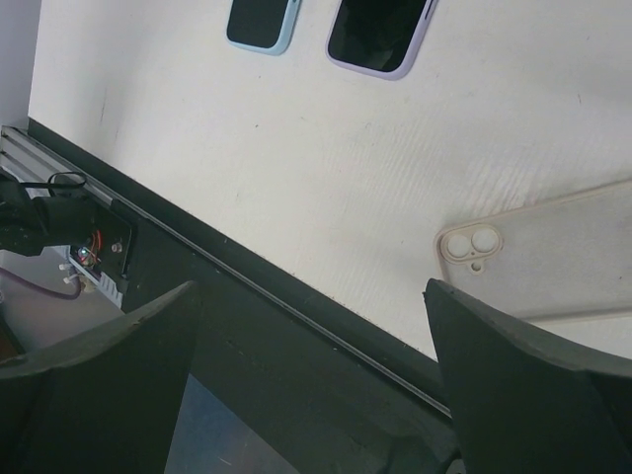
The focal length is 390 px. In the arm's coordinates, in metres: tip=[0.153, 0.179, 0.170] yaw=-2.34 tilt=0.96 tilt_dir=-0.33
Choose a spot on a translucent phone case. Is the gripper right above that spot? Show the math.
Translucent phone case: at (551, 261)
Spot straight below the gripper: (428, 257)
Error right in the image ≈ 0.079 m
Error up in the image ≈ 0.001 m
Image right, in the arm's axes = (cos(yaw), sin(yaw)) = (cos(-2.34), sin(-2.34)) = (-0.696, -0.718)
Image up, in the arm's axes = (-sin(yaw), cos(yaw)) = (0.718, -0.696)
Move = error right × image right + error up × image up = 0.079 × (-0.696, -0.718) + 0.001 × (0.718, -0.696) = (-0.054, -0.057) m
Goal = tip + move = (0.153, 0.179) + (-0.054, -0.057) = (0.099, 0.122) m
Distance to move = √((-0.054)² + (-0.057)²) = 0.079 m
Lined up (within 0.02 m)? 0.079 ≥ 0.02, so no
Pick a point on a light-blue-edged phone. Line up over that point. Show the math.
Light-blue-edged phone: at (260, 24)
Spot straight below the gripper: (428, 257)
Error right in the image ≈ -0.147 m
Error up in the image ≈ 0.204 m
Image right, in the arm's axes = (cos(yaw), sin(yaw)) = (cos(-2.34), sin(-2.34)) = (-0.696, -0.718)
Image up, in the arm's axes = (-sin(yaw), cos(yaw)) = (0.718, -0.696)
Move = error right × image right + error up × image up = -0.147 × (-0.696, -0.718) + 0.204 × (0.718, -0.696) = (0.249, -0.036) m
Goal = tip + move = (0.153, 0.179) + (0.249, -0.036) = (0.402, 0.143) m
Distance to move = √(0.249² + (-0.036)²) = 0.252 m
Lined up before moving (within 0.02 m)? 0.252 ≥ 0.02, so no
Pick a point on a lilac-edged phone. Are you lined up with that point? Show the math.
Lilac-edged phone: at (376, 35)
Spot straight below the gripper: (428, 257)
Error right in the image ≈ -0.036 m
Error up in the image ≈ 0.165 m
Image right, in the arm's axes = (cos(yaw), sin(yaw)) = (cos(-2.34), sin(-2.34)) = (-0.696, -0.718)
Image up, in the arm's axes = (-sin(yaw), cos(yaw)) = (0.718, -0.696)
Move = error right × image right + error up × image up = -0.036 × (-0.696, -0.718) + 0.165 × (0.718, -0.696) = (0.144, -0.089) m
Goal = tip + move = (0.153, 0.179) + (0.144, -0.089) = (0.297, 0.090) m
Distance to move = √(0.144² + (-0.089)²) = 0.169 m
Lined up (within 0.02 m)? 0.169 ≥ 0.02, so no
